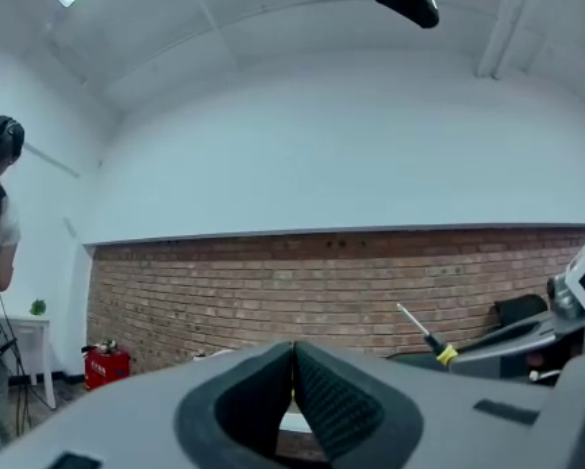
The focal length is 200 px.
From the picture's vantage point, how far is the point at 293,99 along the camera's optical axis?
1.300 metres

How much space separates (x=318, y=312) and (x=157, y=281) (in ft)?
3.808

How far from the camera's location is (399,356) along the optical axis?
861 mm

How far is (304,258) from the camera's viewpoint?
3.695 feet

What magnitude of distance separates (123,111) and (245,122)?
201.6cm

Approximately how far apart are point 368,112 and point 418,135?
0.335 m

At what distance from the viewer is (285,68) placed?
4.718ft

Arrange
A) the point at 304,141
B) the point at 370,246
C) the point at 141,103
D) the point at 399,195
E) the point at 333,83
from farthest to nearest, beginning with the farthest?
the point at 141,103 > the point at 333,83 > the point at 304,141 > the point at 370,246 > the point at 399,195

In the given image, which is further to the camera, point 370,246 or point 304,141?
point 304,141

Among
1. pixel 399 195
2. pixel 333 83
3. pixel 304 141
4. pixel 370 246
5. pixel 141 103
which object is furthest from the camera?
pixel 141 103

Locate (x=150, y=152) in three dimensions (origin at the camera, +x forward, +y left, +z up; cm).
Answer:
(153.0, 124.8, 74.3)

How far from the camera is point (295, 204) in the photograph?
3.520 feet

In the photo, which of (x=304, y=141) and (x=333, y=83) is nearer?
(x=304, y=141)

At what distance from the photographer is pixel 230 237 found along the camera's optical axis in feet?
4.156

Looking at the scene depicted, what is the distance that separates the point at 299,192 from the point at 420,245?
2.385ft

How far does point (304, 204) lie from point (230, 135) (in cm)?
78.2

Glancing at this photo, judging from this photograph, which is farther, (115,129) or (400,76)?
(115,129)

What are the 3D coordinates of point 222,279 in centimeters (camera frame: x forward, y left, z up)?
(119.7, 43.3, -27.3)

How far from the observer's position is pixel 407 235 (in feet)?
3.415

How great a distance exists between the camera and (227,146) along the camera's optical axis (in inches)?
51.42

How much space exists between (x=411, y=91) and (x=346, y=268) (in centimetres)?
127.6

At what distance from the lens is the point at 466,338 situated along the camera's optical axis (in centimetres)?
80.9

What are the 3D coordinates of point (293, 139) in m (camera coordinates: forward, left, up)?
(1.194, -0.009, 0.582)
